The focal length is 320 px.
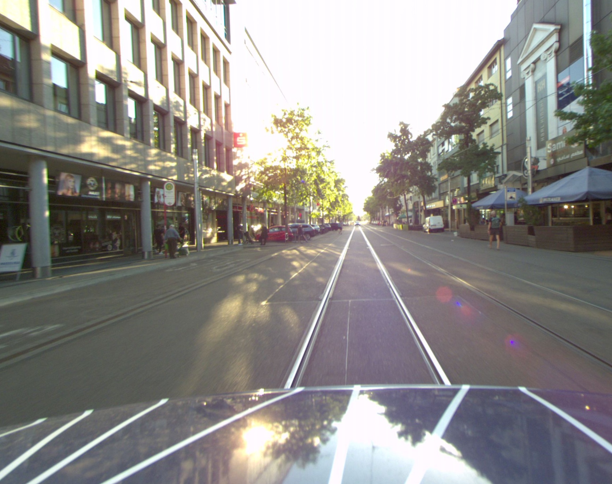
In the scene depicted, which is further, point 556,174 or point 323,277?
point 556,174

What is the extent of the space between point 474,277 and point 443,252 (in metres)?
6.90

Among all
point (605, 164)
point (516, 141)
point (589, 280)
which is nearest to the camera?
point (589, 280)

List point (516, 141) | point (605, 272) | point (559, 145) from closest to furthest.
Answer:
point (605, 272), point (559, 145), point (516, 141)

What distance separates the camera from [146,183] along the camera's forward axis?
53.9 ft

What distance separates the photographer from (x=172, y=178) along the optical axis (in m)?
18.0

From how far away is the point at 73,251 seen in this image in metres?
16.8

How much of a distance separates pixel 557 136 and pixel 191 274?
73.4 ft

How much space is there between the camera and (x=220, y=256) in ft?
61.9

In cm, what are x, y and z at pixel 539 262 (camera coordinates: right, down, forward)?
(800, 71, 983)

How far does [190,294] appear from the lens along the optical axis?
9165 mm

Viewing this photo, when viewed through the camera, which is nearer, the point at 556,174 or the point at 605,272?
the point at 605,272

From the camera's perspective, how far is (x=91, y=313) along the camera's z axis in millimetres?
7595

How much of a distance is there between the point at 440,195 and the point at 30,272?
155ft

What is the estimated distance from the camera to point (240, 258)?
686 inches

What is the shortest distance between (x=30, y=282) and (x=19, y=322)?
17.5 feet

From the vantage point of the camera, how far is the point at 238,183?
2723cm

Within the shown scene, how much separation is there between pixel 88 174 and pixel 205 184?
7.54 meters

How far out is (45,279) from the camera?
11.7 m

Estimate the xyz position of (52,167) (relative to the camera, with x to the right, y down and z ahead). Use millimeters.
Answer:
(-8656, -2678, 12780)

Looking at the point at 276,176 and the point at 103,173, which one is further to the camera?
the point at 276,176

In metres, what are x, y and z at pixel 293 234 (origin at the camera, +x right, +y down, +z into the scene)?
(-0.84, -0.73, 29.57)

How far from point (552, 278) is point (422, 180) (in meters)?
31.6
